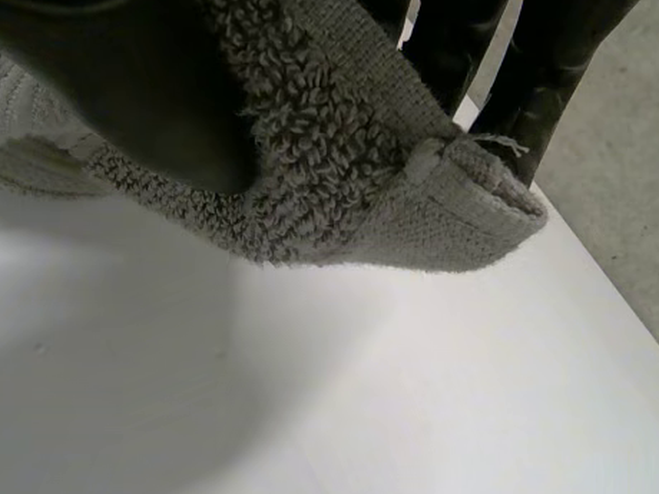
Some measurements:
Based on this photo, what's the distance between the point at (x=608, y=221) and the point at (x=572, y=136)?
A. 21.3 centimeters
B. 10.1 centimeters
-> B.
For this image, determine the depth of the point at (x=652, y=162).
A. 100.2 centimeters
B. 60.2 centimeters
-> B.
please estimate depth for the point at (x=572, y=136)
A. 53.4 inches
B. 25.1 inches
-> B.
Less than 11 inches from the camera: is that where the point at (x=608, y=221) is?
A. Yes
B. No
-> B.
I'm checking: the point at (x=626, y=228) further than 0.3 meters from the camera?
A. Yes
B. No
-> A.
